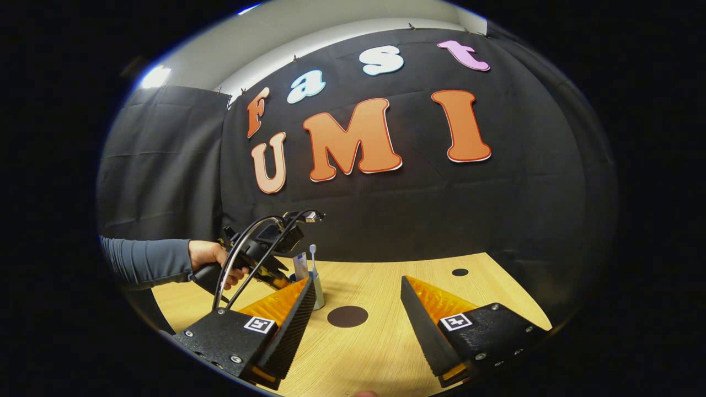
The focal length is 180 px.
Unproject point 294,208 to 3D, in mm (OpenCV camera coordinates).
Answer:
(-264, 25, 738)

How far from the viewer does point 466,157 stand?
0.43 meters

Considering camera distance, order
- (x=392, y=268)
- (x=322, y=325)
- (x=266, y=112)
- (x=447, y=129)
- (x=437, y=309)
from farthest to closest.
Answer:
(x=266, y=112) > (x=392, y=268) > (x=447, y=129) > (x=322, y=325) > (x=437, y=309)

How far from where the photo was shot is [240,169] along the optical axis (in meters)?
0.89

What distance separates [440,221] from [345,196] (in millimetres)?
338

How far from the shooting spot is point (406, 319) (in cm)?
27.0

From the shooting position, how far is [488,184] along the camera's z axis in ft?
1.36

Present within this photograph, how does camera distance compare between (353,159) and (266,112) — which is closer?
(353,159)

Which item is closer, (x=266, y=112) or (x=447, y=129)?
(x=447, y=129)

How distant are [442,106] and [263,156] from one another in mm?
829

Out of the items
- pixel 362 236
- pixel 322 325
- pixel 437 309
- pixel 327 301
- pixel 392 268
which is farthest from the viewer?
pixel 362 236

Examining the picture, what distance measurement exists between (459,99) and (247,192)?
1107 millimetres

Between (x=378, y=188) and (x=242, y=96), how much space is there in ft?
4.14

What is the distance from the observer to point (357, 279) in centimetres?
50.3

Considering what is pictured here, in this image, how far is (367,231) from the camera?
61.5 cm

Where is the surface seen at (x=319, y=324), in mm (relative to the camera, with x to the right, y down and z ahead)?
(-75, 289, 283)

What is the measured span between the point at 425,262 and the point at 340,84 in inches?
32.70

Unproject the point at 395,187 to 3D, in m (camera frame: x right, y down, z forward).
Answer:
(0.128, -0.059, 0.547)

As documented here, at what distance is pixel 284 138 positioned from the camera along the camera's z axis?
0.70m

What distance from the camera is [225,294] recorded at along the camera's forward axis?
371mm

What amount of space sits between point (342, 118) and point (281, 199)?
484 millimetres

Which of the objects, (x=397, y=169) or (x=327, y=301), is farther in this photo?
(x=397, y=169)

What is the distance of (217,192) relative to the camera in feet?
2.79
